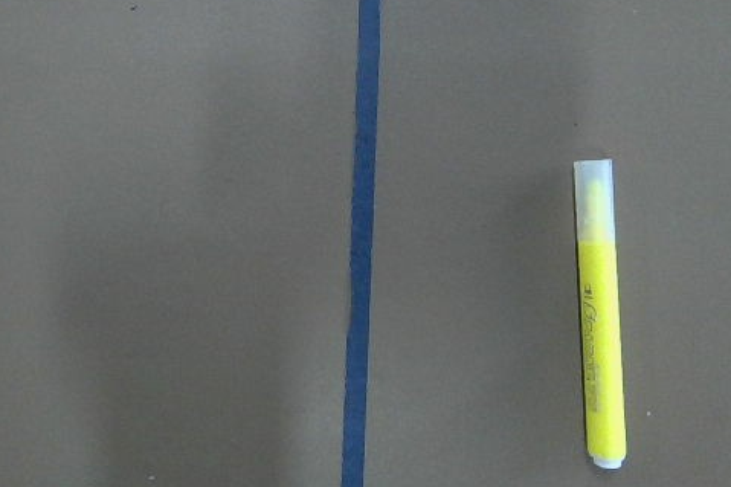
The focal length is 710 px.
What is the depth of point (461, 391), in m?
0.32
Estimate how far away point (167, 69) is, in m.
0.33
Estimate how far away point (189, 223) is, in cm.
32.8
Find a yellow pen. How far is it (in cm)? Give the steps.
Location: (594, 174)
Edges: (592, 161), (607, 468)
Apparent size = sqrt((607 - 592)^2 + (468 - 161)^2) = 307 px
Actual size: about 13.3 cm
Depth = focal length * actual size / apparent size = 710 * 13.3 / 307 = 30.8 cm
